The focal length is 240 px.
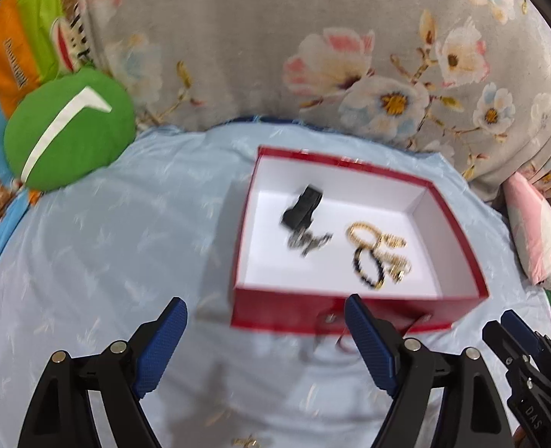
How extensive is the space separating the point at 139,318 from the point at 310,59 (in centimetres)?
52.1

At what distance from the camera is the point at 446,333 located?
25.3cm

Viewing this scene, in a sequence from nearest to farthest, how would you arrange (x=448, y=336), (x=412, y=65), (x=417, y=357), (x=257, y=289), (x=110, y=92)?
(x=417, y=357)
(x=257, y=289)
(x=448, y=336)
(x=412, y=65)
(x=110, y=92)

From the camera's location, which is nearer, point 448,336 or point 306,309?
point 306,309

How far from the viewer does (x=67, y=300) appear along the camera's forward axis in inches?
8.31

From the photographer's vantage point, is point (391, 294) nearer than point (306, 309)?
No

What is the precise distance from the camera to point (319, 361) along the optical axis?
0.224 m

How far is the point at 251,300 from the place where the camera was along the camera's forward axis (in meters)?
0.198

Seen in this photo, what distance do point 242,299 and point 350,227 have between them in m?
0.237

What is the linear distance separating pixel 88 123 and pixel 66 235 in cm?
27.1

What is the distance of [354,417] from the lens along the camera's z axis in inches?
6.98

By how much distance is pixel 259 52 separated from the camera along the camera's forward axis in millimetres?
377

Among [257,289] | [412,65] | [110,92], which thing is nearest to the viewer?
[257,289]

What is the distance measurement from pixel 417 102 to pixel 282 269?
19.18 inches

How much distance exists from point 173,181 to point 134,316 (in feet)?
0.857

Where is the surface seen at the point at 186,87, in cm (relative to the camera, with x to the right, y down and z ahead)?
(-19.6, -31.2, 44.1)

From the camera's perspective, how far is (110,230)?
1.014 ft

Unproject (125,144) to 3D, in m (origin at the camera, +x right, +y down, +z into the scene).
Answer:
(-0.369, -0.203, 0.474)

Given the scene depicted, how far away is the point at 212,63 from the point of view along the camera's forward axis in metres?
0.396

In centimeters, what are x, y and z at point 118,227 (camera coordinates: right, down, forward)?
(-25.0, 0.3, 31.6)

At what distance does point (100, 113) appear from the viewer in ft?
1.272

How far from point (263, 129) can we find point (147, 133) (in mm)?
308
